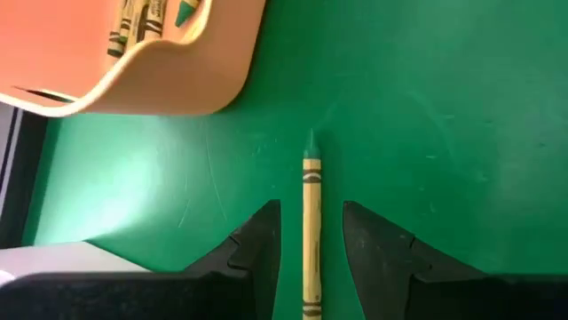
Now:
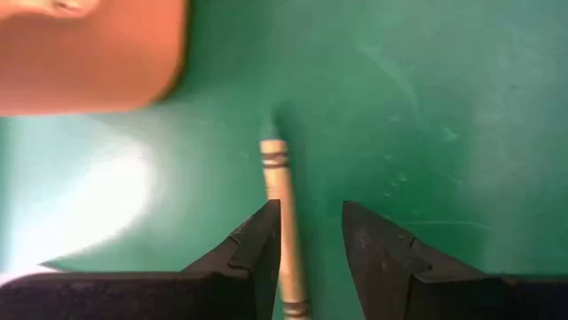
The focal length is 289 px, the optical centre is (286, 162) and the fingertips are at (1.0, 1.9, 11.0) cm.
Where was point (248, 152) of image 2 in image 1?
[292, 165]
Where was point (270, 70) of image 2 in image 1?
[319, 97]
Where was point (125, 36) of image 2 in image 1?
[209, 58]
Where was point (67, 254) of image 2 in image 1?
[110, 234]
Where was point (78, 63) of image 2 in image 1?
[173, 80]
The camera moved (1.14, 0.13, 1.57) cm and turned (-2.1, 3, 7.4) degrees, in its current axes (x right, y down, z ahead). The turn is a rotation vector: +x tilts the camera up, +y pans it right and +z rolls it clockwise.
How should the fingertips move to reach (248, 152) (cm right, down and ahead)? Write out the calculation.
Same point in image 1: (292, 165)
Lens distortion: small
With the camera's turn undone = (292, 165) rotated by (2.1, -3, -7.4) degrees = (277, 155)
Parallax in x = 277 - 248 = 29 px
Pixels from centre = 277 - 286 = -9 px
Depth = (focal length * move right - pixels from centre * move ahead) / parallax = (289 * 1.14 - (-9) * 1.57) / 29 = (329.46 - (-14.13)) / 29 = 343.59 / 29 = 11.8 cm
Right of the camera = (x - centre x) * depth / focal length = (248 - 286) * 11.8 / 289 = -1.6 cm
Down from the camera = (y - centre y) * depth / focal length = (152 - 162) * 11.8 / 289 = -0.4 cm
Offset = (right, down, depth) - fingertips = (-1.6, -0.4, 11.8) - (1.0, 1.9, 11.0) = (-2.6, -2.3, 0.8) cm
Between the fingers? no
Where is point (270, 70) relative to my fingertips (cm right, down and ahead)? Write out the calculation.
Same point in image 1: (319, 97)
Lens distortion: small
With the camera's turn undone = (319, 97) rotated by (2.1, -3, -7.4) degrees = (295, 83)
Parallax in x = 295 - 270 = 25 px
Pixels from centre = 295 - 286 = 9 px
Depth = (focal length * move right - pixels from centre * move ahead) / parallax = (289 * 1.14 - 9 * 1.57) / 25 = (329.46 - 14.13) / 25 = 315.33 / 25 = 12.6 cm
Right of the camera = (x - centre x) * depth / focal length = (270 - 286) * 12.6 / 289 = -0.7 cm
Down from the camera = (y - centre y) * depth / focal length = (70 - 162) * 12.6 / 289 = -4.0 cm
Offset = (right, down, depth) - fingertips = (-0.7, -4.0, 12.6) - (1.0, 1.9, 11.0) = (-1.7, -5.9, 1.6) cm
Between the fingers? no
